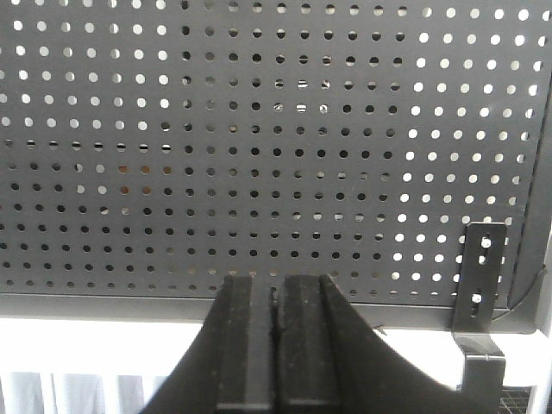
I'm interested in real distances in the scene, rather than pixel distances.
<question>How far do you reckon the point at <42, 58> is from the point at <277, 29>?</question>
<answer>~16.0 cm.</answer>
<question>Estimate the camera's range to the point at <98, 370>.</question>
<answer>~32.1 cm.</answer>
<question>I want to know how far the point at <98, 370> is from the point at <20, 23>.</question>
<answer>~25.1 cm.</answer>
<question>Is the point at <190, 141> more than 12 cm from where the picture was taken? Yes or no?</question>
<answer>Yes.</answer>
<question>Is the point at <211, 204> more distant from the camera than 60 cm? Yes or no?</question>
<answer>No.</answer>
